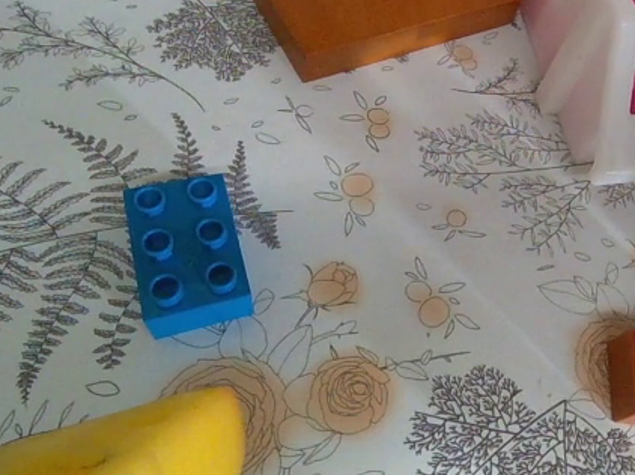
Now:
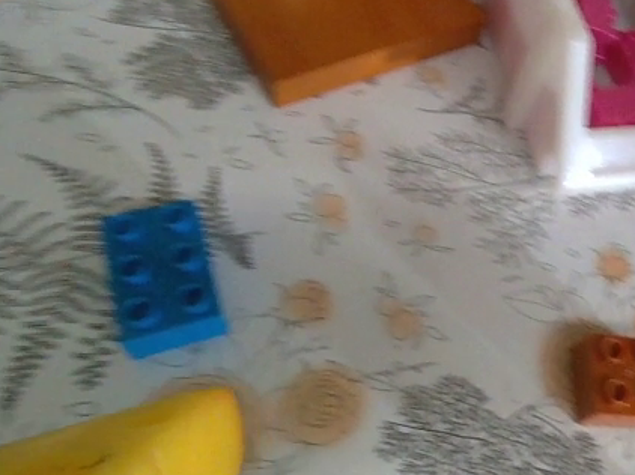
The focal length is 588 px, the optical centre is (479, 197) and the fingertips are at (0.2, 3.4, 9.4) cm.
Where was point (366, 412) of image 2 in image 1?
[395, 402]
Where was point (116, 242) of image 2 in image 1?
[139, 216]
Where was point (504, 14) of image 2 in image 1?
out of view
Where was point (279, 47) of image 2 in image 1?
[307, 19]
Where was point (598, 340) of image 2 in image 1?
out of view
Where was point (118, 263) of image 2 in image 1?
[141, 237]
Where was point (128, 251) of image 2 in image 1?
[152, 225]
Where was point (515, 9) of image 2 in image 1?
out of view
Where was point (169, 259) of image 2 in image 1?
[193, 235]
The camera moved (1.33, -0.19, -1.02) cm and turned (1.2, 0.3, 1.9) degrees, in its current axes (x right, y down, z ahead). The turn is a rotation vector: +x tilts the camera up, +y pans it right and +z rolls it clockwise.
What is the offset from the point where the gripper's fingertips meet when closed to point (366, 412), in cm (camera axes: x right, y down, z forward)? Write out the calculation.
Same point in image 1: (395, 402)
Lens distortion: small
With the camera's turn undone = (395, 402) rotated by (-1.2, -0.3, -1.9) degrees = (398, 419)
Parallax in x = 398 - 366 = 32 px
Pixels from centre = 398 - 479 = -81 px
Depth = (focal length × move right - pixels from centre × move ahead) / parallax = (588 × 1.33 - (-81) × (-1.02)) / 32 = (782.04 - 82.62) / 32 = 699.42 / 32 = 21.9 cm
Right of the camera = (x - centre x) × depth / focal length = (366 - 479) × 21.9 / 588 = -4.2 cm
Down from the camera = (y - centre y) × depth / focal length = (412 - 197) × 21.9 / 588 = 8.0 cm
From the fingertips = (right, down, depth) - fingertips = (-4.2, 8.0, 21.9) - (0.2, 3.4, 9.4) = (-4.4, 4.6, 12.5) cm
Between the fingers? no
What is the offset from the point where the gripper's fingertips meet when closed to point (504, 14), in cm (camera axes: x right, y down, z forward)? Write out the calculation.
Same point in image 1: out of view, so can't triangulate
Estimated depth ≈ 30.6 cm
Right of the camera = (x - centre x) × depth / focal length = (504 - 479) × 30.6 / 588 = 1.3 cm
Down from the camera = (y - centre y) × depth / focal length = (14 - 197) × 30.6 / 588 = -9.5 cm
From the fingertips = (right, down, depth) - fingertips = (1.3, -9.5, 30.6) - (0.2, 3.4, 9.4) = (1.1, -12.9, 21.2) cm
Between the fingers? no
